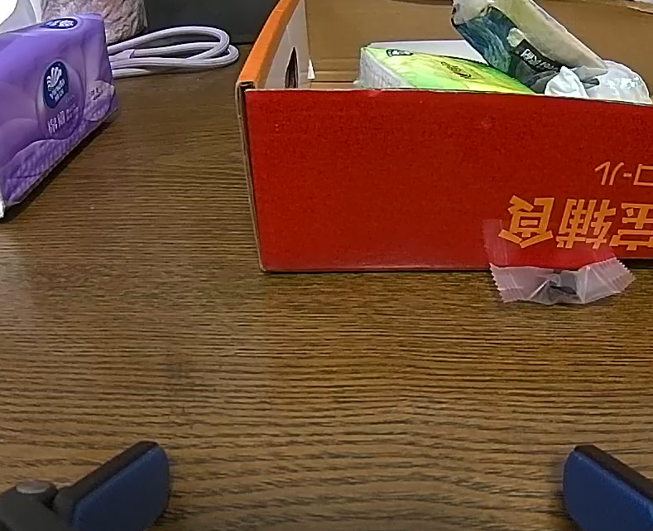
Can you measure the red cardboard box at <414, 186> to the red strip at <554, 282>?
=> Around 6.1 centimeters.
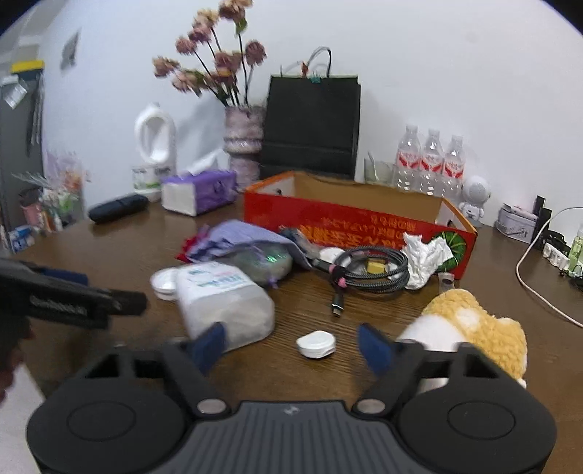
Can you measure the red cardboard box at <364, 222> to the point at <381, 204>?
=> Around 22.8 centimeters.
